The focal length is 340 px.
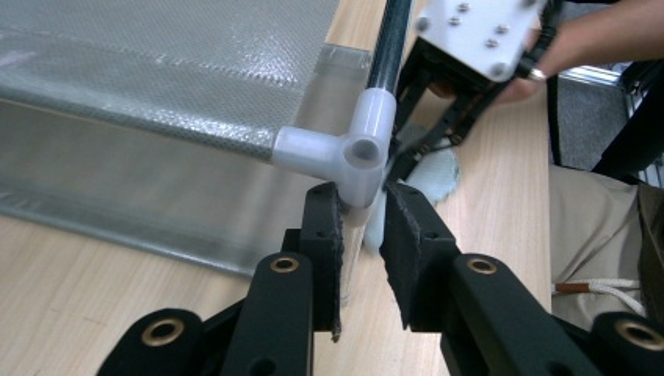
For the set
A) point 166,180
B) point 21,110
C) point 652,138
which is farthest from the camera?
point 652,138

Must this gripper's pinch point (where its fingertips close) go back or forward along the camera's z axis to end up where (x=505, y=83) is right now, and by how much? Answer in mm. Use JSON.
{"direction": "forward", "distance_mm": 99}

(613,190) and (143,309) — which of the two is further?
(613,190)

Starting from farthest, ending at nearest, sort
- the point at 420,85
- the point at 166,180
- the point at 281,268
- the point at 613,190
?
the point at 613,190 → the point at 166,180 → the point at 420,85 → the point at 281,268

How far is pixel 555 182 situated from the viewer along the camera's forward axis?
39.6 cm

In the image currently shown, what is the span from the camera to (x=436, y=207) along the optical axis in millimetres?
299

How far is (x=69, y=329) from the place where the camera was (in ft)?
0.805

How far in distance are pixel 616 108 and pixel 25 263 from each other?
1.603 metres

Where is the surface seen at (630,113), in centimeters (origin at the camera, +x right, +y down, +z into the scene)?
(104.2, -26.1, 117.9)

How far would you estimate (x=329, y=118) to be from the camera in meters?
0.341

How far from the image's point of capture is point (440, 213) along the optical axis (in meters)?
0.296

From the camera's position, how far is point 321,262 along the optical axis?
0.252ft

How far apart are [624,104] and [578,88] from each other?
16.0 cm

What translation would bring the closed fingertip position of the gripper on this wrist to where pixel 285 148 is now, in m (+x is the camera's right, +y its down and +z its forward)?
(-0.022, -0.018, -0.021)

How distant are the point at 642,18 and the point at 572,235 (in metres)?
0.214

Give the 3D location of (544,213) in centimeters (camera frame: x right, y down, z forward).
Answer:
(18.8, 2.3, 30.0)

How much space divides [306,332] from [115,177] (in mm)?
317

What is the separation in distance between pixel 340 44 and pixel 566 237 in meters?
0.332

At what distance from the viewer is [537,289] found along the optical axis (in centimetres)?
26.9

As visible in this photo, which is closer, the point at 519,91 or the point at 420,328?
the point at 420,328

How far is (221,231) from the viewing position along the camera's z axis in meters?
0.284

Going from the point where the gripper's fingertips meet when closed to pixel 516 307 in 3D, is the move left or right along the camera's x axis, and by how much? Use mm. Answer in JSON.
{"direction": "right", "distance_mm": 22}

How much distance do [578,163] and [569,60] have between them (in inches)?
39.62

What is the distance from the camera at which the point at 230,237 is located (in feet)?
0.922

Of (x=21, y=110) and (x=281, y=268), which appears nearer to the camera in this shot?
(x=281, y=268)

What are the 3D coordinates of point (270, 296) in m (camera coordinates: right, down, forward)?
(-0.011, 0.020, 0.061)

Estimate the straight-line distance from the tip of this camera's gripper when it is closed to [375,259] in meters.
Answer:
0.172
